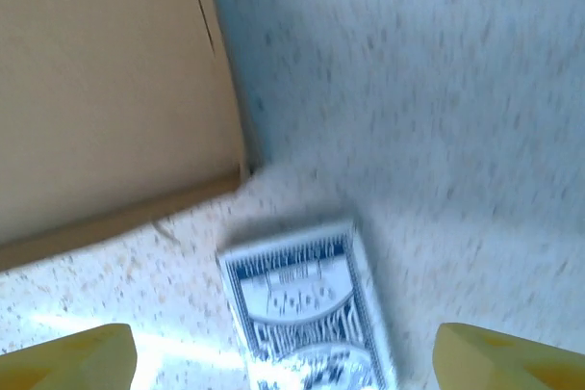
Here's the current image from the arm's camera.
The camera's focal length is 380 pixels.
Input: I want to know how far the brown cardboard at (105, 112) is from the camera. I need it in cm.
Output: 18.3 centimetres.
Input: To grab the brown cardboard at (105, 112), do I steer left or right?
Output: Left.
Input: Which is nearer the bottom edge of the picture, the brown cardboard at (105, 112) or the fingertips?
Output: The fingertips.
